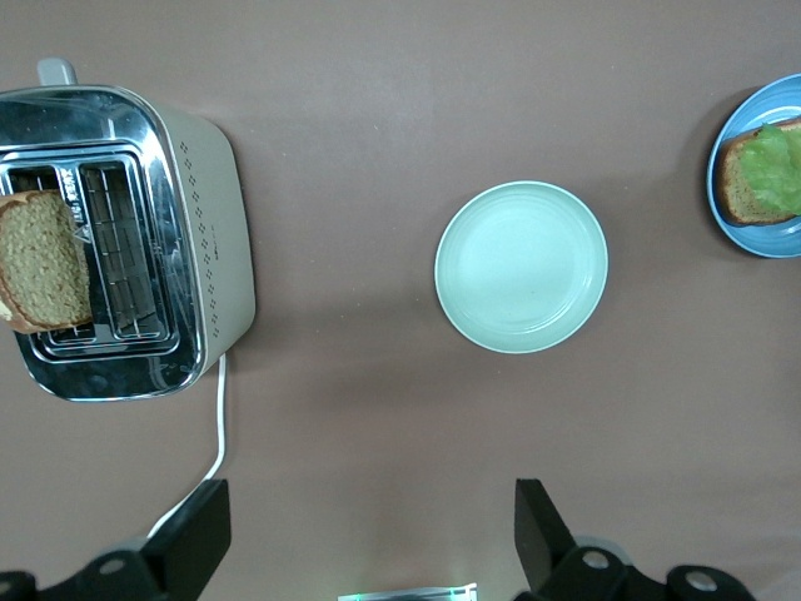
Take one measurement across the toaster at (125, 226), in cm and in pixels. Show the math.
Actual span ≈ 24.4 cm
Edge pixels: (110, 87), (144, 397)
Span in pixels = √((144 - 110)² + (397 - 87)²) = 312 px
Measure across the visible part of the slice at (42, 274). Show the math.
Actual span ≈ 10.5 cm
Edge pixels: (36, 190), (47, 329)
Span in pixels = √((47 - 36)² + (329 - 190)²) = 139 px
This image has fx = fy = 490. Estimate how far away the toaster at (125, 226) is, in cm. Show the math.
Distance from the camera = focal length · actual span / span in pixels = 490 · 24.4 / 312 = 38.3 cm
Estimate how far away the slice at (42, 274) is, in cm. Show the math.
Distance from the camera = focal length · actual span / span in pixels = 490 · 10.5 / 139 = 37.0 cm
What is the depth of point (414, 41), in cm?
51.5
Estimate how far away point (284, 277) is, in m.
0.568
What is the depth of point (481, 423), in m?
0.617
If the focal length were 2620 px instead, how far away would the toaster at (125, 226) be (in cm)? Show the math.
Distance from the camera = focal length · actual span / span in pixels = 2620 · 24.4 / 312 = 204.9 cm
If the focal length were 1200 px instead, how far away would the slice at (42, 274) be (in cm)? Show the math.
Distance from the camera = focal length · actual span / span in pixels = 1200 · 10.5 / 139 = 90.6 cm
